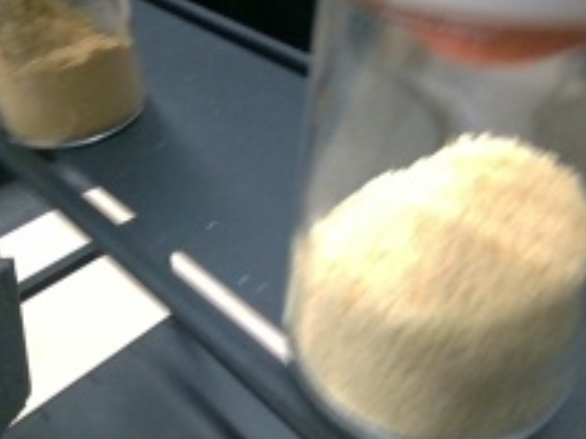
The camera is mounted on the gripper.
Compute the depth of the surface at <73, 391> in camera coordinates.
About 48.8 cm.
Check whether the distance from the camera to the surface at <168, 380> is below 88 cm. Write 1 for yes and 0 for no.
1
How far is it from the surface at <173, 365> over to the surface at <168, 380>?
About 1.4 cm.
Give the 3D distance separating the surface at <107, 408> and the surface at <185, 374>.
About 6.5 cm.
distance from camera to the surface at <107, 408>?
About 47.6 cm.
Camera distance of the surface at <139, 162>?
About 24.2 cm.
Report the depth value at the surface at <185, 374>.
About 49.7 cm.
